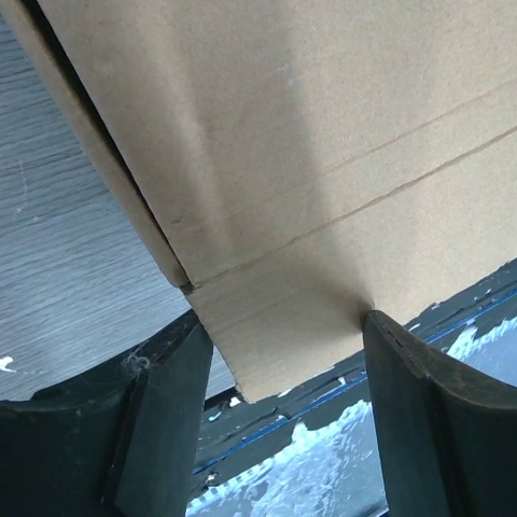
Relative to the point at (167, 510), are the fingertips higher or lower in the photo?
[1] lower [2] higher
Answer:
2
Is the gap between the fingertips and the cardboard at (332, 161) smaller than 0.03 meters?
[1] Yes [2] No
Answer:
2
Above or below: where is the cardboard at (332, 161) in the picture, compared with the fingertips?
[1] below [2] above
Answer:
2
